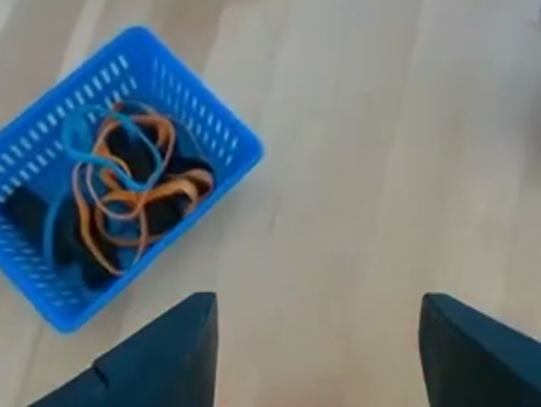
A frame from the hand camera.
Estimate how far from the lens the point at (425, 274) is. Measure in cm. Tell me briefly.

Around 39.8 cm.

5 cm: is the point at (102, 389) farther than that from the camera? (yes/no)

Yes.

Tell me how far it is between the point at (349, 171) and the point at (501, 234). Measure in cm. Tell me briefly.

Around 11.2 cm.

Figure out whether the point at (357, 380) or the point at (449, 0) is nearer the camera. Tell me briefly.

It's the point at (357, 380).

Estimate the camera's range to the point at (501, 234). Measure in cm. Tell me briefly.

Estimated at 40.9 cm.

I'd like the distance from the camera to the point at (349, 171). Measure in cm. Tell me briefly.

Approximately 41.0 cm.

